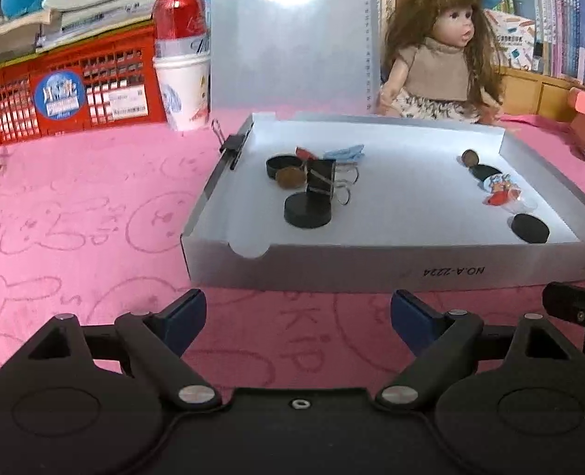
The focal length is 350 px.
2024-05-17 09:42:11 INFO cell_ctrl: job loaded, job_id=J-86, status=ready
What distance separates the surface at (157, 210) from the camera in cm?
Answer:
about 26.0 cm
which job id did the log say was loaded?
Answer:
The log shows job J-86 was loaded.
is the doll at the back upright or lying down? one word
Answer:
Upright
what depth is the black round disc near (308, 210) at
I need it in cm.
Answer:
about 23.8 cm
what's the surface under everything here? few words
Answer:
a pink patterned tabletop
What's the spatial distance between the black round disc near (308, 210) and the surface at (473, 261) in cm?
Answer:
about 11.5 cm
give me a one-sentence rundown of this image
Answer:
A black gripper faces a shallow white and grey tray holding a few small items on a pink surface, with a long-haired doll, a red basket and a white cup behind it.
Could you check which is nearer to the camera, the surface at (437, 141) or the surface at (517, 188)?
Answer:
the surface at (517, 188)
